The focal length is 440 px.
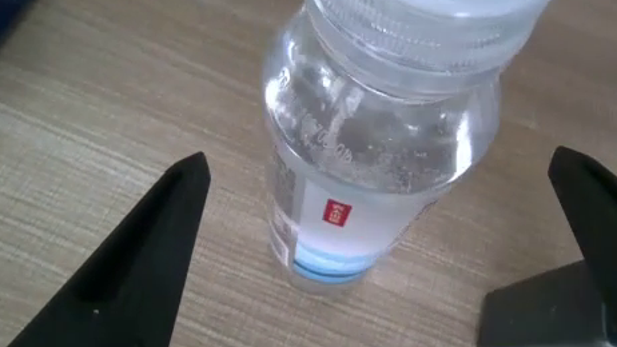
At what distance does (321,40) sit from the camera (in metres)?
0.081

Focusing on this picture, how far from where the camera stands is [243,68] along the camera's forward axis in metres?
0.293

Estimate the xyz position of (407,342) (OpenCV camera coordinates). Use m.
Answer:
(0.055, 0.094, 0.233)

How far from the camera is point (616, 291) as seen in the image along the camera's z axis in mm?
85

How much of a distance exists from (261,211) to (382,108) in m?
0.183

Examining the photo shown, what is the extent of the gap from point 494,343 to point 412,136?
0.584 feet

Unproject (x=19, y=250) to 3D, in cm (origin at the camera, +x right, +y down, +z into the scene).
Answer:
(-15.2, 4.1, 23.9)

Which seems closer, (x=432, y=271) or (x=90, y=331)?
(x=90, y=331)

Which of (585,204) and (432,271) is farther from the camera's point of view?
(432,271)

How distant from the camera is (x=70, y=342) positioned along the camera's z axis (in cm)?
6.9

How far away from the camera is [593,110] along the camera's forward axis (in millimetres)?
305

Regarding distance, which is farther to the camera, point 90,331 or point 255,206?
point 255,206

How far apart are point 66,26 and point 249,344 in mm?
233

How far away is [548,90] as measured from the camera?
0.308 metres

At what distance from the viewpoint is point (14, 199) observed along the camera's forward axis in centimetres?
24.9

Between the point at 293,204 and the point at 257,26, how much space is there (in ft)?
0.712

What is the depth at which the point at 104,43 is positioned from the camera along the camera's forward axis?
0.291m

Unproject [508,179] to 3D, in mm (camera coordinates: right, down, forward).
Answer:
(133, 4, 278)

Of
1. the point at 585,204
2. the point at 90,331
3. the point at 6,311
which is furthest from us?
the point at 6,311

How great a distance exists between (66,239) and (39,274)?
0.021 metres

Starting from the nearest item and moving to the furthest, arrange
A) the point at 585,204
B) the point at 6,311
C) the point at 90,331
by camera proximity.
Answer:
the point at 90,331, the point at 585,204, the point at 6,311

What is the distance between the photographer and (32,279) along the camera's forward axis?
23.3 cm

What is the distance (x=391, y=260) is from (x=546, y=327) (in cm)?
9.3
